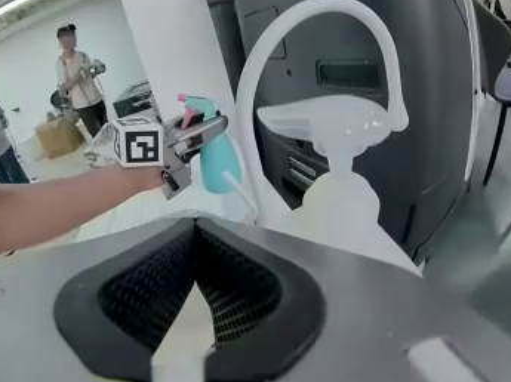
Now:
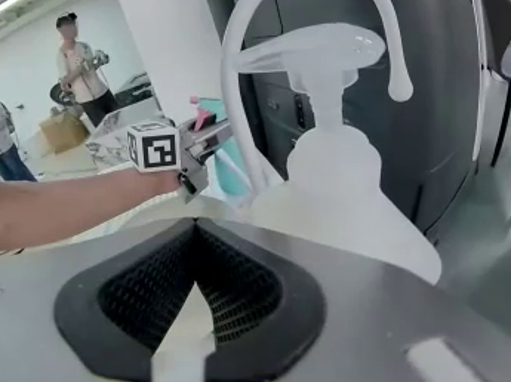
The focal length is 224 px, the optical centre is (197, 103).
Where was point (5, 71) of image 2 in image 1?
[4, 72]
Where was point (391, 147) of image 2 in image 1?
[385, 169]
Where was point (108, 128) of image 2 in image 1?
[107, 137]
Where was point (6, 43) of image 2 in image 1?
[6, 45]
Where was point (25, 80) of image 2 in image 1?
[23, 82]
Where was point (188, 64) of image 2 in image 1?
[191, 80]
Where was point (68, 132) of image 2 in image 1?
[64, 137]
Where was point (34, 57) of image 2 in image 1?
[34, 59]
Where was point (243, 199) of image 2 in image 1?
[248, 211]
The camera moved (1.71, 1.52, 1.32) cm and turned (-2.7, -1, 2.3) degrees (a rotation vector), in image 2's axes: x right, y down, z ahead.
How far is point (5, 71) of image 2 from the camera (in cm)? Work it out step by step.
Match in image 1: (4, 72)
Lens distortion: too large to triangulate
Depth by eye ≈ 354.4 cm
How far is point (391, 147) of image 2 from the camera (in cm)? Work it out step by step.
Match in image 1: (385, 169)
Lens distortion: too large to triangulate
Depth by eye ≈ 30.6 cm
